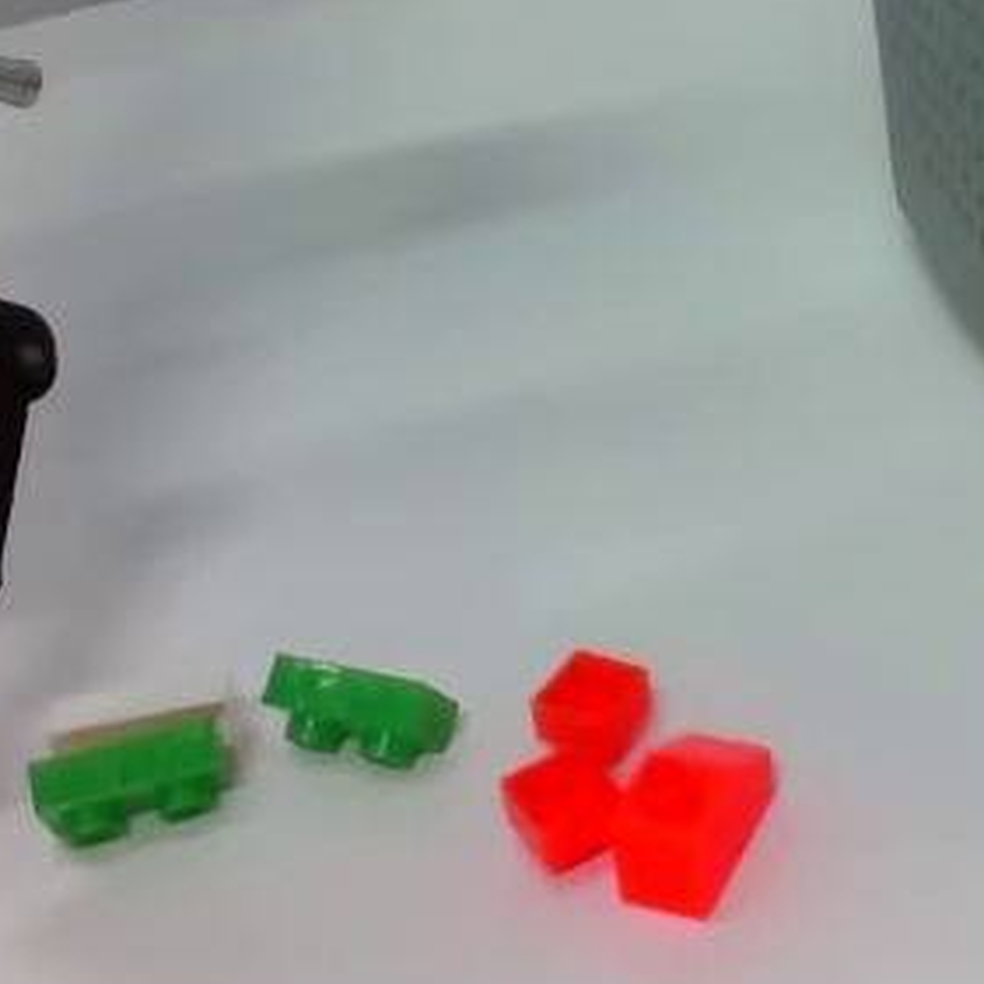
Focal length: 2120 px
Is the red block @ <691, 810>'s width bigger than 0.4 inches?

yes

